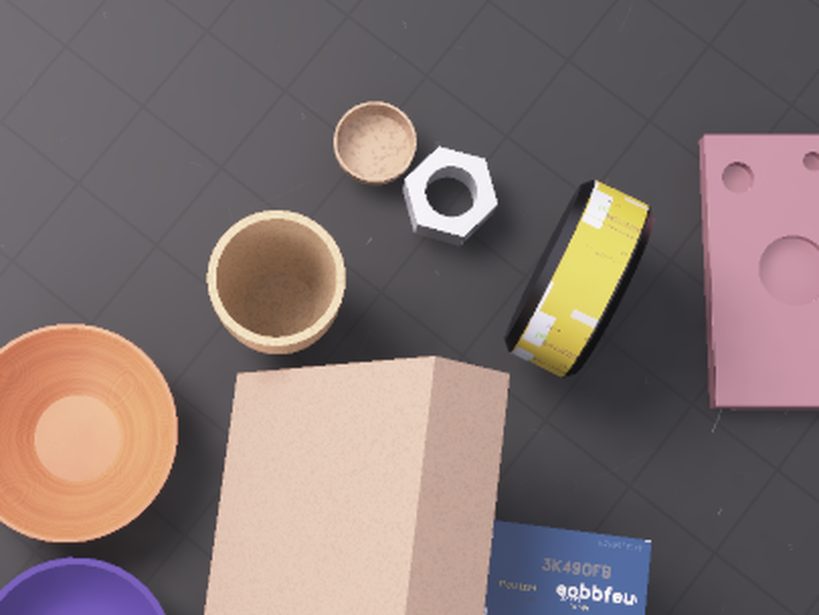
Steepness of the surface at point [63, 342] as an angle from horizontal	50°
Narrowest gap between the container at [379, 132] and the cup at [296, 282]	4 cm
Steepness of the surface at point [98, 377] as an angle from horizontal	42°
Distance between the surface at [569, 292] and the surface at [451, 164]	10 cm
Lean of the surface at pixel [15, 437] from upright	48°
